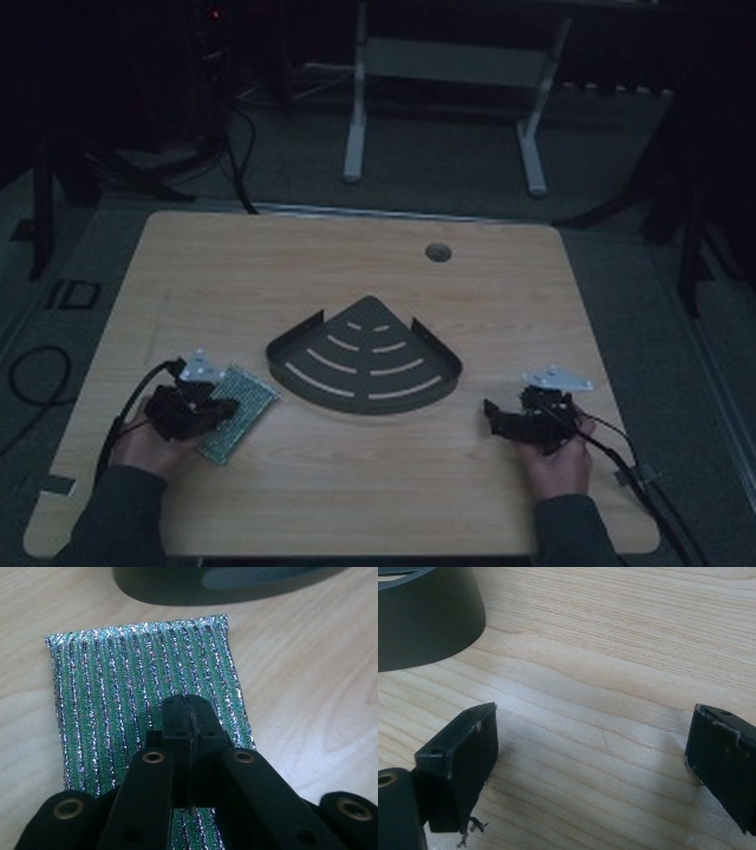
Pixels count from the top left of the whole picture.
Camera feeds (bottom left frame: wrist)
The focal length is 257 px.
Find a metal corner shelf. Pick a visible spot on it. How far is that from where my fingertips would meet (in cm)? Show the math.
Where the fingertips would meet: pixel (182, 713), depth ≈ 11.2 cm
Metal corner shelf: pixel (169, 585), depth ≈ 13.6 cm
Forward = object depth - fingertip depth = 13.6 - 11.2 = 2.4 cm
Right of the fingertips ≈ -0.5 cm
Down from the fingertips ≈ -6.8 cm
Distance = sqrt(forward^2 + right^2 + down^2) = sqrt(2.4^2 + (-0.5)^2 + (-6.8)^2) = 7.2 cm
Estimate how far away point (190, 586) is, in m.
0.136
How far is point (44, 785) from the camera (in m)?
0.116
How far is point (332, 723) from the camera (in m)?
0.131
